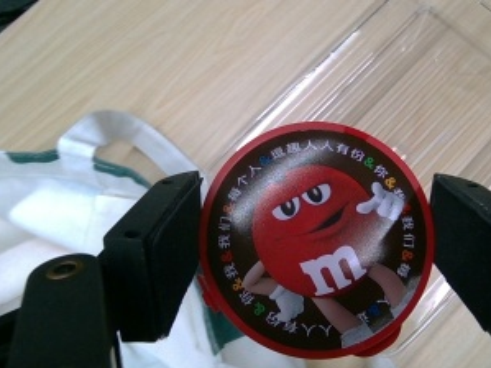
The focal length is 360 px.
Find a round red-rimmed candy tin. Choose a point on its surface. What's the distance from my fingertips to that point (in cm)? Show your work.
Where the fingertips would meet: pixel (324, 203), depth ≈ 11.2 cm
Round red-rimmed candy tin: pixel (317, 220), depth ≈ 9.7 cm
Ahead = object depth - fingertip depth = 9.7 - 11.2 = -1.5 cm
Right of the fingertips ≈ -0.3 cm
Down from the fingertips ≈ 0.4 cm
Straight-line distance = √(ahead² + right² + down²) = √((-1.5)² + (-0.3)² + 0.4²) = 1.6 cm
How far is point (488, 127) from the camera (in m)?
0.303
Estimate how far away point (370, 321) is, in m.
0.095
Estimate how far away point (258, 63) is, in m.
0.321
